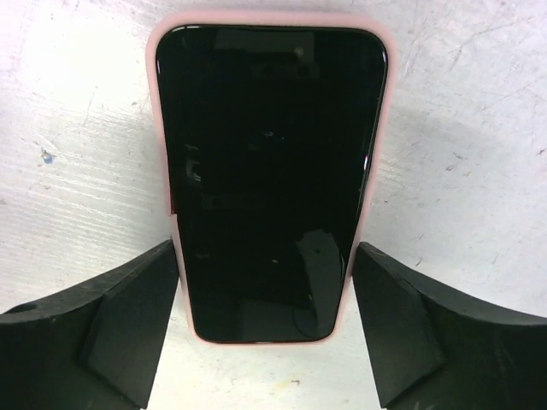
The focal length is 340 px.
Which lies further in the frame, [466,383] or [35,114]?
[35,114]

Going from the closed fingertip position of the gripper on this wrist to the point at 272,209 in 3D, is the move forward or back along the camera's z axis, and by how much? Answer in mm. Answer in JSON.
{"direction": "back", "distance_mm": 20}

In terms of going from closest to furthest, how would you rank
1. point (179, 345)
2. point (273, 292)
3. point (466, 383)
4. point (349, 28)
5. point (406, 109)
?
point (466, 383) → point (349, 28) → point (406, 109) → point (273, 292) → point (179, 345)

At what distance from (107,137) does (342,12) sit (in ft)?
0.292

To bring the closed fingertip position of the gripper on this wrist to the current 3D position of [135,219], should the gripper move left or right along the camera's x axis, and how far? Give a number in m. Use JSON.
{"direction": "left", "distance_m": 0.054}

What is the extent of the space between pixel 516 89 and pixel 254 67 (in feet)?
0.306

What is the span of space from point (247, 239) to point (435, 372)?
82 mm

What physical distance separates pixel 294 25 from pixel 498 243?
0.138 metres

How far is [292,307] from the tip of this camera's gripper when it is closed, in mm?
35

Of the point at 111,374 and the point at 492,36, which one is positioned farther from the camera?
the point at 492,36

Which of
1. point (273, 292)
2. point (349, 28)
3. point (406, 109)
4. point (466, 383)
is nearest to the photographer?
point (466, 383)

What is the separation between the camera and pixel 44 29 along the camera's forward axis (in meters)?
0.100

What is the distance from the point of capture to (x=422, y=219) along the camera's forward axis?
0.148m

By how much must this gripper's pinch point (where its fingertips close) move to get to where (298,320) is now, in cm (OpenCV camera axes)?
(1.6, 3.9, 1.7)

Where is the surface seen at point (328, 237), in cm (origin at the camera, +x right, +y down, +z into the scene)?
(2.3, 1.4, 13.9)

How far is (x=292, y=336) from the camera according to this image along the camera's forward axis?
0.174 meters

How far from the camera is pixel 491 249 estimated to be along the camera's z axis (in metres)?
0.160

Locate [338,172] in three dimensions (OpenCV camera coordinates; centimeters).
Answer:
(2.5, -1.2, 12.3)

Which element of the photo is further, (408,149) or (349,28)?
(408,149)

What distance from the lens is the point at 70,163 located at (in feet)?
0.407

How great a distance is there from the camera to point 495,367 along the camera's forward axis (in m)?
0.057

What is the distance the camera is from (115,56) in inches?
4.12

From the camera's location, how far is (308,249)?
14.1cm

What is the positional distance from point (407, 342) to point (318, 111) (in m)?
0.073

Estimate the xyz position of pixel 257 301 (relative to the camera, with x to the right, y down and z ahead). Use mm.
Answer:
(-7, 45, 157)

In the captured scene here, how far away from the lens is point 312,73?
0.340 feet

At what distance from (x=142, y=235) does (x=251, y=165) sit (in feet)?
0.200
